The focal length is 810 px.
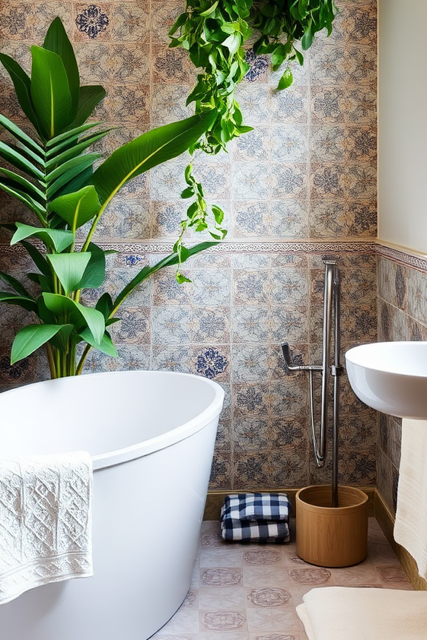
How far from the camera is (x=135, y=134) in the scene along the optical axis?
10.3 feet

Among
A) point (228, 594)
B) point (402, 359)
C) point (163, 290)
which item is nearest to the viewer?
point (402, 359)

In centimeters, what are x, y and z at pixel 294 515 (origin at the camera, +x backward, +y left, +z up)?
(-332, -33, -78)

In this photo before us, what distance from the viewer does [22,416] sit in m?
2.80

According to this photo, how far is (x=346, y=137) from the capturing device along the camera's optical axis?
10.6 ft

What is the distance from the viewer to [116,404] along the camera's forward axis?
3038 mm

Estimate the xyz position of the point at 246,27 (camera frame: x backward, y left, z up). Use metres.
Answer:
(-2.84, -0.12, 1.05)

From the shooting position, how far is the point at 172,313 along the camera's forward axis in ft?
10.6

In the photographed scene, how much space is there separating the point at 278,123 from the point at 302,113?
0.11 meters

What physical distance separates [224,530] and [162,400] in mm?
551

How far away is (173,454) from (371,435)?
129 centimetres

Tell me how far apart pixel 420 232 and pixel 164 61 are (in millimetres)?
1230

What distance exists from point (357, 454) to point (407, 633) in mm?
1408

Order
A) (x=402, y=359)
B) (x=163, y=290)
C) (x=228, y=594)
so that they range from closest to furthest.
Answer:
1. (x=402, y=359)
2. (x=228, y=594)
3. (x=163, y=290)

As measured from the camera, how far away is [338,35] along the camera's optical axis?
3.16m

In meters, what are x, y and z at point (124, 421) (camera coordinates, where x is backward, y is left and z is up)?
(-3.04, 0.33, -0.37)

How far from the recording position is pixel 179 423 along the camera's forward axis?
295 cm

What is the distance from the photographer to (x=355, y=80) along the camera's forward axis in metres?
3.19

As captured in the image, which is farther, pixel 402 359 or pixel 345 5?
pixel 345 5

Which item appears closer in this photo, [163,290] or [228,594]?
[228,594]

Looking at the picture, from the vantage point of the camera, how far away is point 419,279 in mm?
2627

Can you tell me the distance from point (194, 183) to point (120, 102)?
47 cm

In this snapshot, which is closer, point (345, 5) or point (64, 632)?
point (64, 632)
